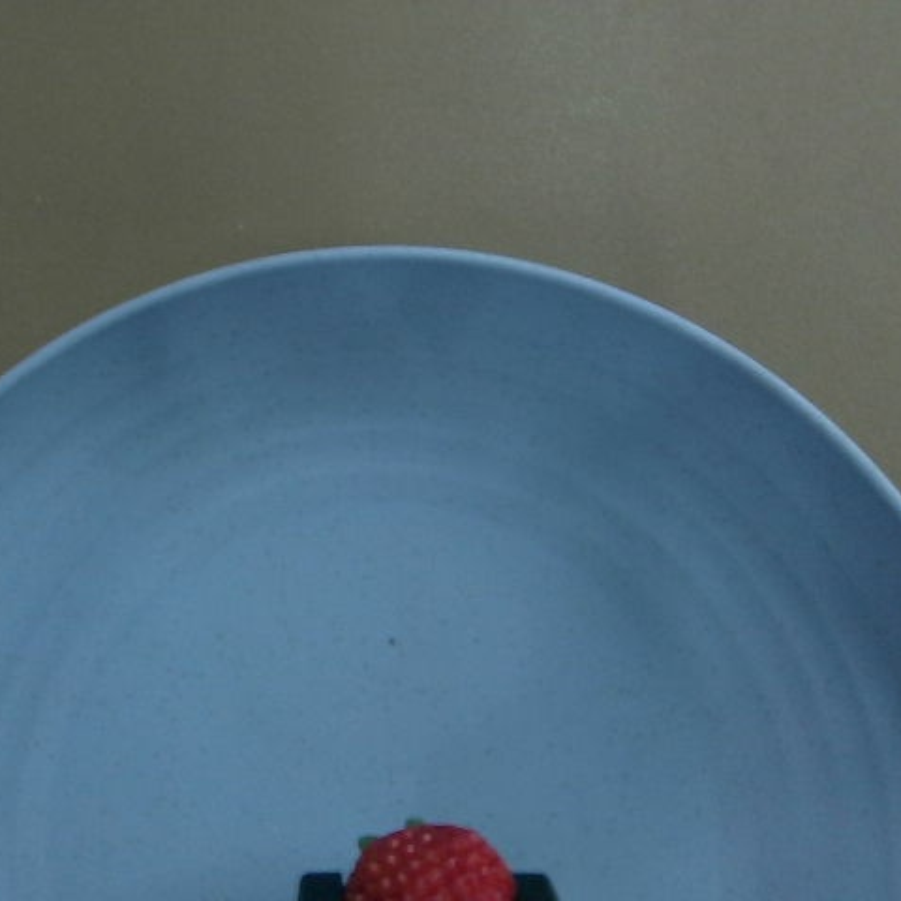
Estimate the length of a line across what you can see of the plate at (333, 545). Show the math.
Physical size ≈ 12.5 cm
Edges: (347, 248), (347, 864)
Size in pixels = 864 - 248 = 616 px
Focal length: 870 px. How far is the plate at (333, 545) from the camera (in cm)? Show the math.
Depth = focal length · physical size / size in pixels = 870 · 12.5 / 616 = 17.7 cm
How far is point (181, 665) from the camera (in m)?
0.184
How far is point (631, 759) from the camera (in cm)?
17.7
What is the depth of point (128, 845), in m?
0.179
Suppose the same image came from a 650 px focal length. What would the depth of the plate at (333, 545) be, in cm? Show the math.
Depth = focal length · physical size / size in pixels = 650 · 12.5 / 616 = 13.2 cm
